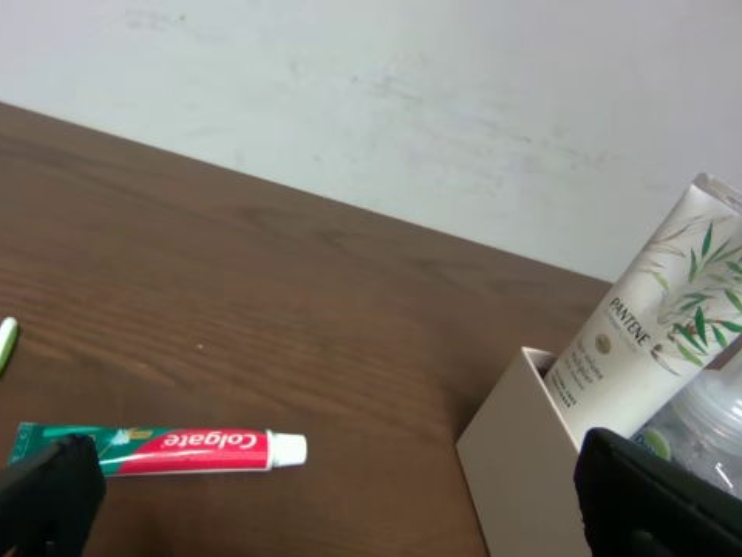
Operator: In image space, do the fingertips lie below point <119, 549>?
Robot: No.
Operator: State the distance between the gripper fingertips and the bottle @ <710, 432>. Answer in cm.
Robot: 23 centimetres.
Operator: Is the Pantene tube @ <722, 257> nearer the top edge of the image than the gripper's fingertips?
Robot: Yes.
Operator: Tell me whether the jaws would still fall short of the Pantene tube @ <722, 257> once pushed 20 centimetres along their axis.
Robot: No.
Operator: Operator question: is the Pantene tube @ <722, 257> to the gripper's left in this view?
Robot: No.
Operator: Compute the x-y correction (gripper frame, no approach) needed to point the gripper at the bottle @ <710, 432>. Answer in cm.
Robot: Right by 18 centimetres; down by 10 centimetres.
